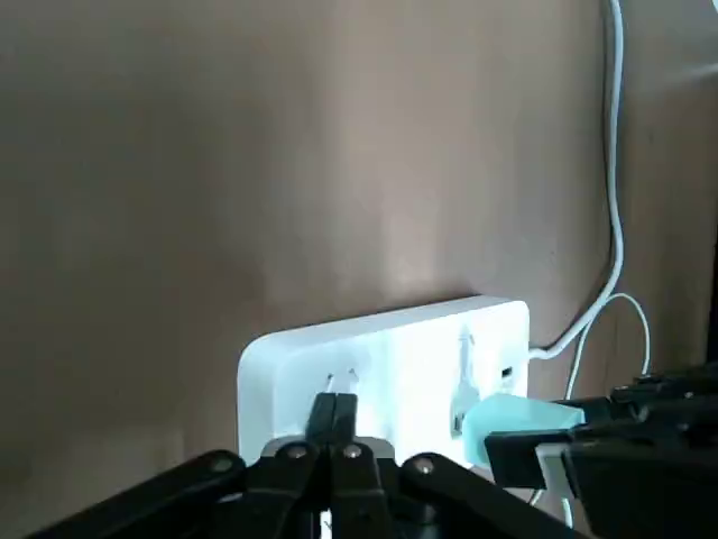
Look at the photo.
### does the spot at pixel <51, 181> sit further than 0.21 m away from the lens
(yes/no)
no

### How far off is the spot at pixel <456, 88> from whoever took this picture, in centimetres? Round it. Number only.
25

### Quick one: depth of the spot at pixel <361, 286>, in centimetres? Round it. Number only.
21

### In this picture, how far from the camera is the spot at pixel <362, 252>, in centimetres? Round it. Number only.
21

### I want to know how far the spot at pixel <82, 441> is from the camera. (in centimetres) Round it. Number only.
13

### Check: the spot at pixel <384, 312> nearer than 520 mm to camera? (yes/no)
yes

